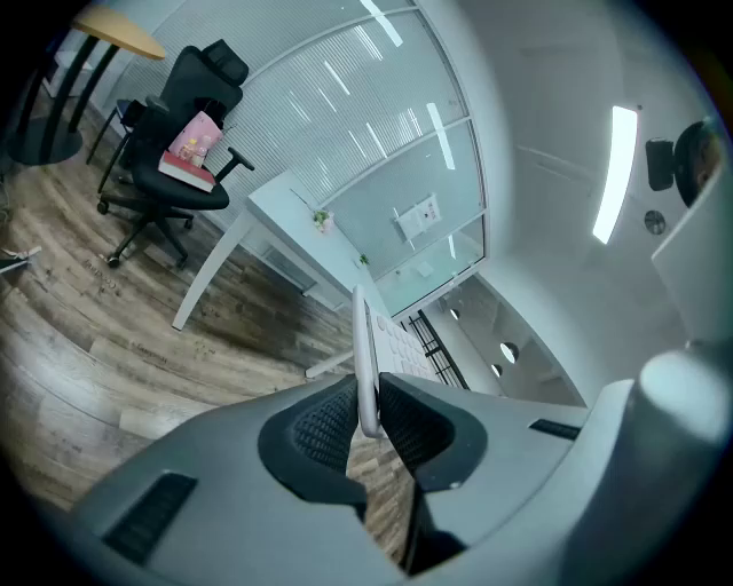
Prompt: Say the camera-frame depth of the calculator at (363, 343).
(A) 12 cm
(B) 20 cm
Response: (A)

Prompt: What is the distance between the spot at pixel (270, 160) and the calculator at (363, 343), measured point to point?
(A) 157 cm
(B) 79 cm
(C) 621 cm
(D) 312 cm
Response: (A)

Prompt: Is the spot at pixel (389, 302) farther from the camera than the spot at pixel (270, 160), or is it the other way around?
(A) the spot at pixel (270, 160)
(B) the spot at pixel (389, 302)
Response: (B)

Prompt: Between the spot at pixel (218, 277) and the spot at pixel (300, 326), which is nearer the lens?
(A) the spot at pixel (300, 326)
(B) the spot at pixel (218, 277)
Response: (B)

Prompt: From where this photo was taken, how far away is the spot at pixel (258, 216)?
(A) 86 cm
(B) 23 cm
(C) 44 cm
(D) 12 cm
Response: (C)

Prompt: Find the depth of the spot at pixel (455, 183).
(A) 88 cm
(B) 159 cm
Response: (B)

